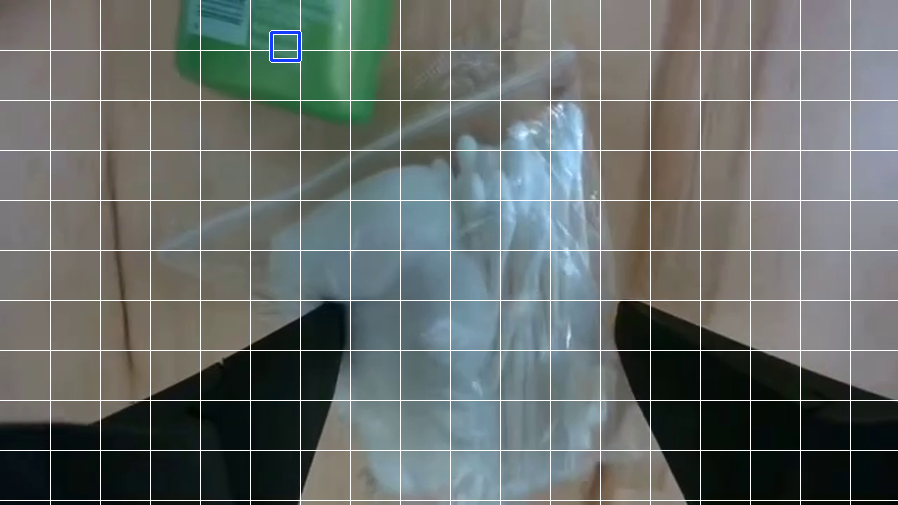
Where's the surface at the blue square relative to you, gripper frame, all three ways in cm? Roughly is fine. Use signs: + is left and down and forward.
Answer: (+4, -6, -1)
